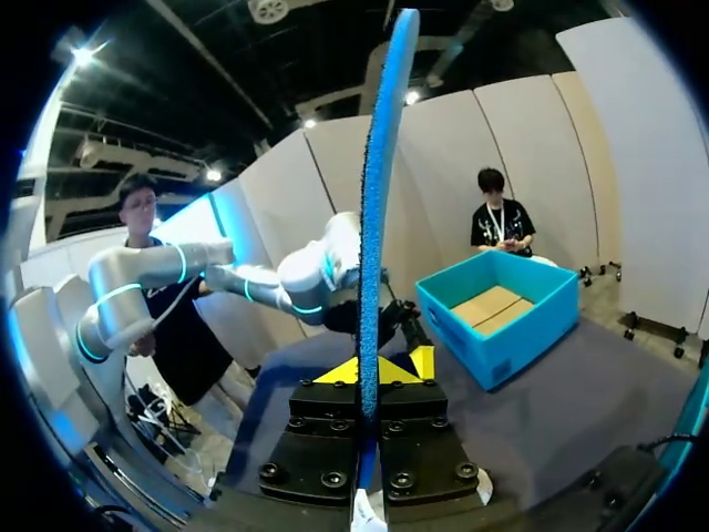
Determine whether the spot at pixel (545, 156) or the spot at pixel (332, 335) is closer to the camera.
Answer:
the spot at pixel (332, 335)
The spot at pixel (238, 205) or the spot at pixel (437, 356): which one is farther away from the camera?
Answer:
the spot at pixel (238, 205)
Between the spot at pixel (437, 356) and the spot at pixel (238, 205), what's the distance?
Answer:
1.976 m
